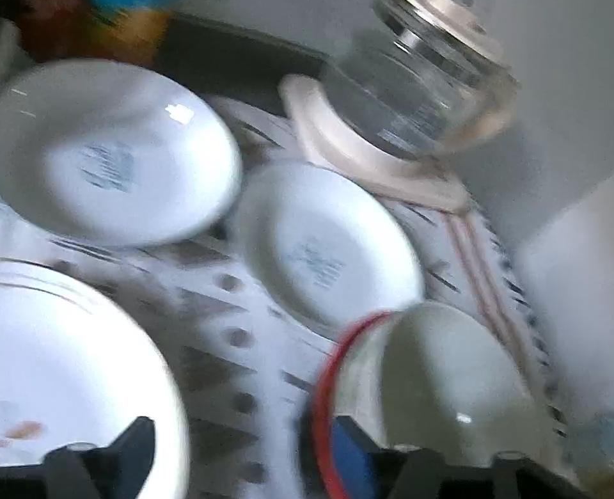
Please report the distance between the lens and the large white flower plate at (14, 397). In m, please.
Answer: 0.215 m.
From where the camera is, is pixel (250, 88) the more distant one compared to pixel (27, 203)? Reply YES or NO.
Answer: YES.
How far does the camera sit from pixel (158, 368)? In m, please.
Answer: 0.243 m.
what is distance of pixel (550, 274) to the camera
In m, please.
Answer: 1.056 m.
Is pixel (486, 305) farther from the camera than pixel (258, 365), or is it the other way around?
Answer: Pixel (486, 305).
Depth reading at pixel (263, 276)? In m, please.
Answer: 0.348 m.
How far is pixel (158, 368) located from the large white flower plate at (14, 397)? In m, please.
Answer: 0.085 m.
